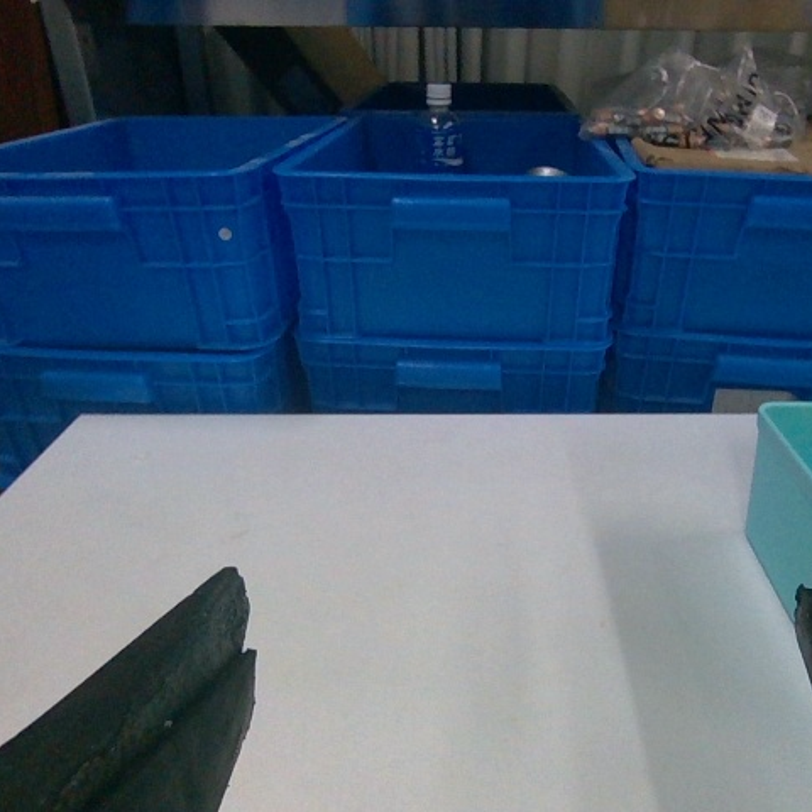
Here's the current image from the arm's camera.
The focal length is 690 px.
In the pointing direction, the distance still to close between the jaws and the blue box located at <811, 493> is 233 millimetres.
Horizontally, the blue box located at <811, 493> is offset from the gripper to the right.
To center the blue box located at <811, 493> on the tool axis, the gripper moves 182 millimetres to the right and 158 millimetres down.
